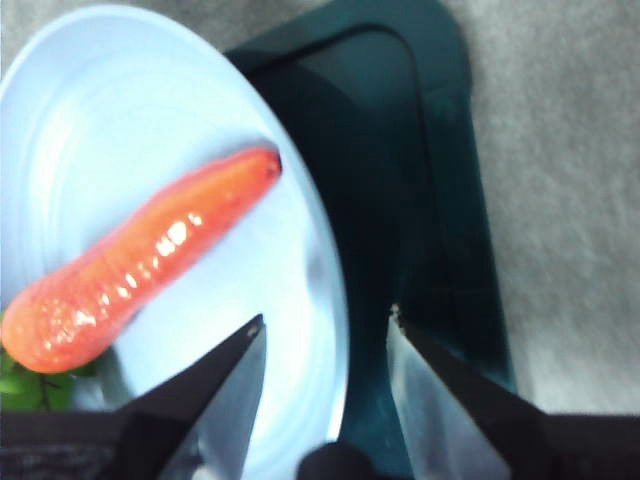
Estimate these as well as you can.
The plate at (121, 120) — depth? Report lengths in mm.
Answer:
168 millimeters
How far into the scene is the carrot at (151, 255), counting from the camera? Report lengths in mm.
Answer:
147 millimeters
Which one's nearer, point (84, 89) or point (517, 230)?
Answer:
Point (517, 230)
